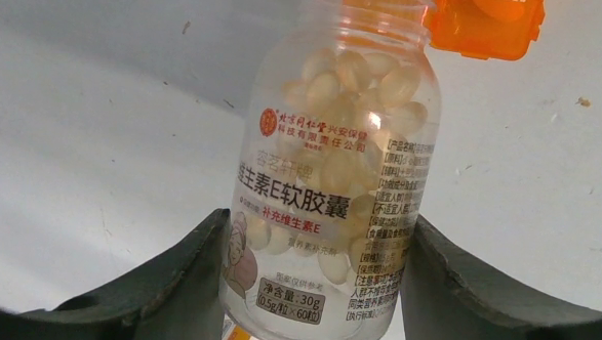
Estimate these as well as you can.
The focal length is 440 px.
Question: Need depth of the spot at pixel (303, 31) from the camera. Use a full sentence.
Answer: As far as I can tell, the spot at pixel (303, 31) is 106 mm from the camera.

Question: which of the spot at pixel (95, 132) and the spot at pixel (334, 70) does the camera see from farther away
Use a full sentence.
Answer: Between the spot at pixel (334, 70) and the spot at pixel (95, 132), the one that lies farther from the camera is the spot at pixel (95, 132).

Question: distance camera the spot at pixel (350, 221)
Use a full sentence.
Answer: From the lens, the spot at pixel (350, 221) is about 101 mm away.

